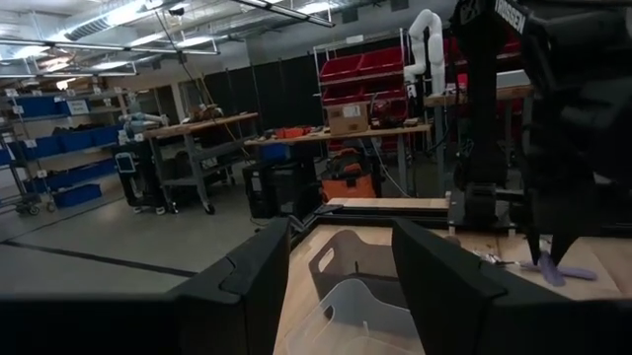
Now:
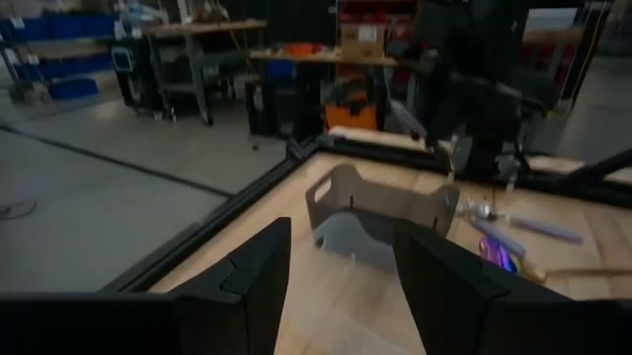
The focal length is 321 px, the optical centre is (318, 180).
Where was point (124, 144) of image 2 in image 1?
[127, 243]
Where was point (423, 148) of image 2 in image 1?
[419, 207]
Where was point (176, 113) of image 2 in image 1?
[177, 206]
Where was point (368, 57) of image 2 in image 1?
[355, 130]
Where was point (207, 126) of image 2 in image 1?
[209, 215]
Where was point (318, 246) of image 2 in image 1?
[328, 316]
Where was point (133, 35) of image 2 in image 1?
[136, 139]
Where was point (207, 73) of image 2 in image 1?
[207, 165]
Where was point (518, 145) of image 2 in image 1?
[511, 190]
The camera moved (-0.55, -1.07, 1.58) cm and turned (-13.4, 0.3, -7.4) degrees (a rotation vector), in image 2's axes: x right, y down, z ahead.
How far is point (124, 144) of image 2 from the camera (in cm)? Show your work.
Same point in image 1: (127, 243)
Lens distortion: small
Without the rotation = (127, 243) rotated by (13.4, -0.3, 7.4) degrees = (125, 142)
Parallax in y = 142 − 144 = -2 px, too small to triangulate
Estimated depth ≈ 318.8 cm
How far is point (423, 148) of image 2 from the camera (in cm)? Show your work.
Same point in image 1: (419, 207)
Lens distortion: small
Without the rotation = (419, 207) rotated by (13.4, -0.3, 7.4) degrees = (418, 145)
Parallax in x = 418 − 423 = -5 px, too small to triangulate
Estimated depth ≈ 76.8 cm
